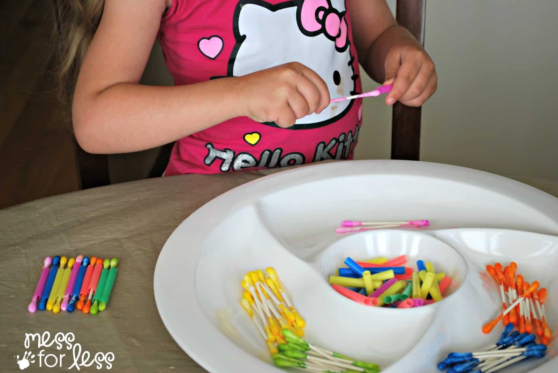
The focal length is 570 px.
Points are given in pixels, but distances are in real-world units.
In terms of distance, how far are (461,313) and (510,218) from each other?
0.19 m

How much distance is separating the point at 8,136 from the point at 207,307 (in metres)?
1.99

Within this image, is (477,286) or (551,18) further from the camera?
(551,18)

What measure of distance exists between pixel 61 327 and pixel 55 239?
168 mm

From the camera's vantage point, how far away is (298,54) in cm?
94

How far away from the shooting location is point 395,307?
21.5 inches

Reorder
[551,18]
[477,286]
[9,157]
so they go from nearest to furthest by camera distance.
[477,286], [551,18], [9,157]

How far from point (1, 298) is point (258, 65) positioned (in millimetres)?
518

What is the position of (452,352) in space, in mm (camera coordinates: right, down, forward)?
(150, 143, 493)

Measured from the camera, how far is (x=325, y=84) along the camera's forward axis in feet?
2.33

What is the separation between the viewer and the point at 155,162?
2088mm

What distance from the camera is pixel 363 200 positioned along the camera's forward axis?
0.74 m

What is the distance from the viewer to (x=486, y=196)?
71 cm

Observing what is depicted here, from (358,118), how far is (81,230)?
571 mm

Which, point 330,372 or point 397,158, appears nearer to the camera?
point 330,372

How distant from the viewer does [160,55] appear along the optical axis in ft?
6.24

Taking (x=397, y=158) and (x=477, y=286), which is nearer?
(x=477, y=286)

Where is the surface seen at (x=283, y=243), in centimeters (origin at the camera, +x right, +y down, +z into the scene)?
(0, 6, 64)

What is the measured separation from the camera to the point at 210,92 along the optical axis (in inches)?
30.0

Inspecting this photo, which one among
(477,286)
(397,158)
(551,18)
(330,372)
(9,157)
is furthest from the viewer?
(9,157)

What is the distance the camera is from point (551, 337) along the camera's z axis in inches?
19.8

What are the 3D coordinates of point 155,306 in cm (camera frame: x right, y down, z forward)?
(-12, 12, 56)

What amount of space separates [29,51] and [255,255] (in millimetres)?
2663
